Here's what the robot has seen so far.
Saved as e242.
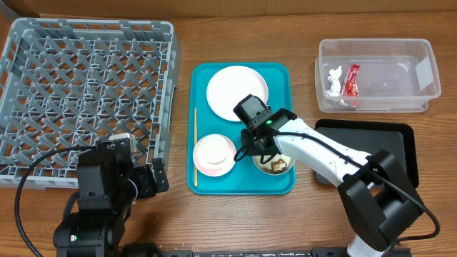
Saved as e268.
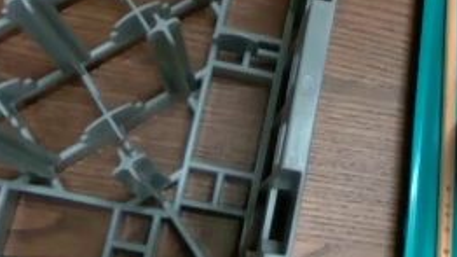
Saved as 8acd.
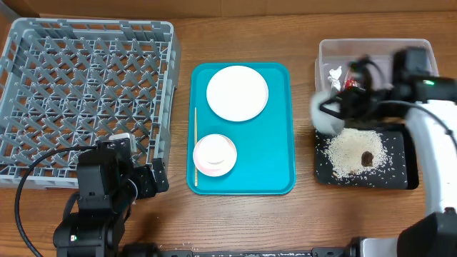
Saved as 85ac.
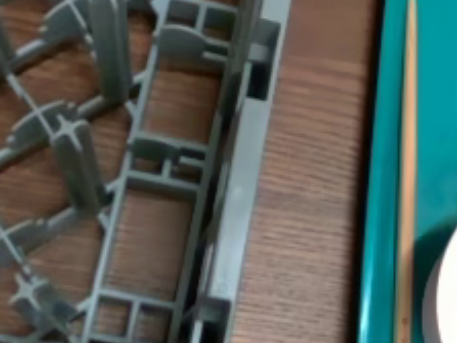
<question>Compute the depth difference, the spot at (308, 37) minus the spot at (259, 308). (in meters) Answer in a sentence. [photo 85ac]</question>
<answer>The front-to-back separation from the spot at (259, 308) back to the spot at (308, 37) is 0.047 metres.</answer>
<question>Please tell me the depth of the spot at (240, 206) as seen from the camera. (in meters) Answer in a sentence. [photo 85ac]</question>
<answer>The spot at (240, 206) has a depth from the camera of 0.204 metres.</answer>
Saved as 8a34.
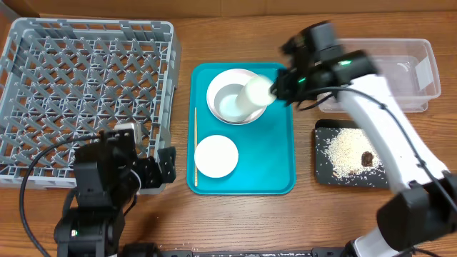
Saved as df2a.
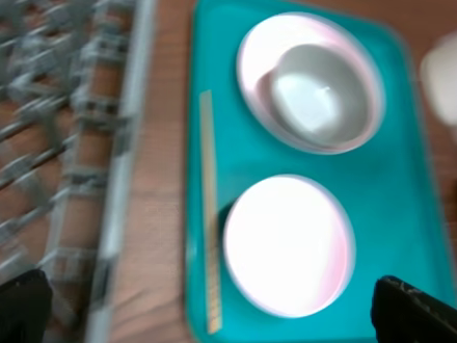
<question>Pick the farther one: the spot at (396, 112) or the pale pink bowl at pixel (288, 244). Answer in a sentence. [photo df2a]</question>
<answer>When the spot at (396, 112) and the pale pink bowl at pixel (288, 244) are compared by camera distance, the farther is the spot at (396, 112).</answer>
